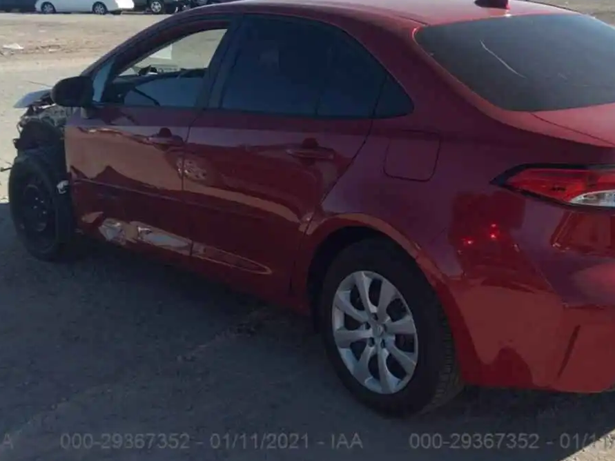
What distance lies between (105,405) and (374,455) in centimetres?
121

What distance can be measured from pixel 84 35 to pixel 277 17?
86.6ft

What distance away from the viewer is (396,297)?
3.64 metres

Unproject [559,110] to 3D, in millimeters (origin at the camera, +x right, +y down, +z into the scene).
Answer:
(934, -444, 3354)

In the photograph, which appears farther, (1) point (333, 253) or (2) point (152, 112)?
(2) point (152, 112)

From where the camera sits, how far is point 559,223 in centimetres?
311

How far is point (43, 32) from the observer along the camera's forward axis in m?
31.1

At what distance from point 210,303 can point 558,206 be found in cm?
255

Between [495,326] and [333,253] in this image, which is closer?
[495,326]

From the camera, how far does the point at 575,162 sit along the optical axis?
3.07 meters

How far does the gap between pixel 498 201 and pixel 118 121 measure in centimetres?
263

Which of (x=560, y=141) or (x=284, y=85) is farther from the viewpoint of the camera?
(x=284, y=85)

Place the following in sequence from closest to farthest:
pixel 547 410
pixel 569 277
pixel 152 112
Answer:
pixel 569 277 < pixel 547 410 < pixel 152 112

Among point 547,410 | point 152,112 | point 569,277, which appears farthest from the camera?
point 152,112

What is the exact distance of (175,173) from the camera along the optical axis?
15.5 ft

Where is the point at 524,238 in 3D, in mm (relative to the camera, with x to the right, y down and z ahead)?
(754, 28, 3161)

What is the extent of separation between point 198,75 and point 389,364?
75.4 inches

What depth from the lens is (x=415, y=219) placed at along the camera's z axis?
3.45 meters

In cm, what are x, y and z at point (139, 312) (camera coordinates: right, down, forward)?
(-89, 43, 509)

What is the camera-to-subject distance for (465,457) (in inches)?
141

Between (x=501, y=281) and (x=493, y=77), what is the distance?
843 millimetres

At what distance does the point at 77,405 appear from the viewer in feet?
13.5

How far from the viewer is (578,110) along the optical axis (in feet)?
11.0
